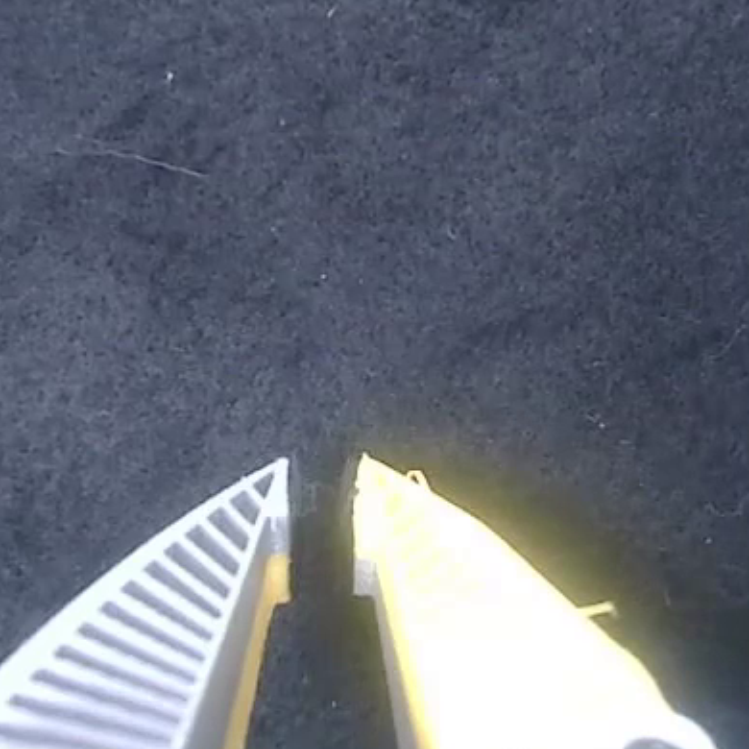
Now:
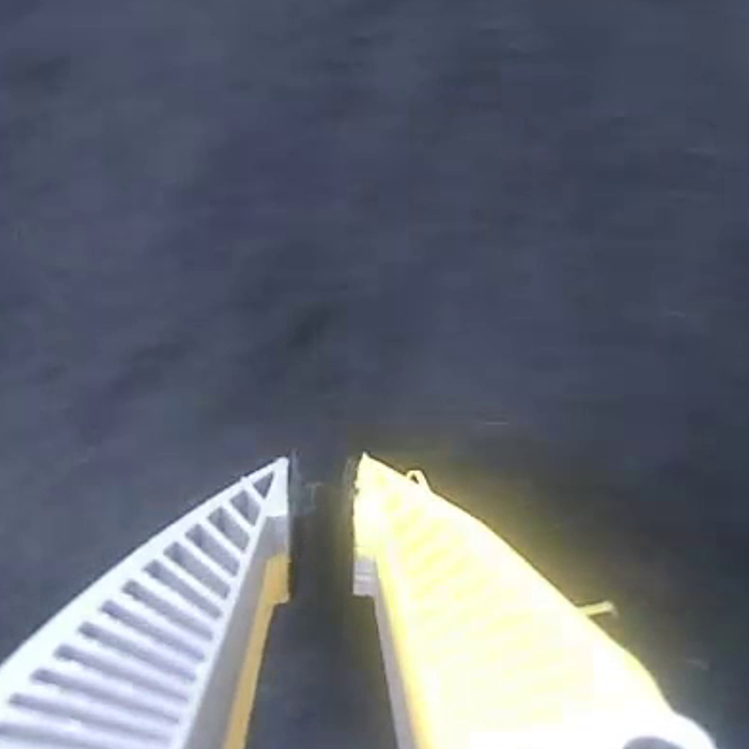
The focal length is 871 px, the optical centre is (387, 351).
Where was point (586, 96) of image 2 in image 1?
out of view
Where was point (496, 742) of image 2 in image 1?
on the gripper
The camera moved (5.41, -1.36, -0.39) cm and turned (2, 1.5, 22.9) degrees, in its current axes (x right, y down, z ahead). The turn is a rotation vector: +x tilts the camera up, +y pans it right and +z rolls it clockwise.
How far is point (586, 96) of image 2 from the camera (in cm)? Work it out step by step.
In image 1: out of view, so can't triangulate
Depth: about 14.1 cm
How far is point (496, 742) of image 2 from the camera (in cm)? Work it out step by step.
In image 1: it moves with the camera, so can't triangulate
Depth: about 7.6 cm
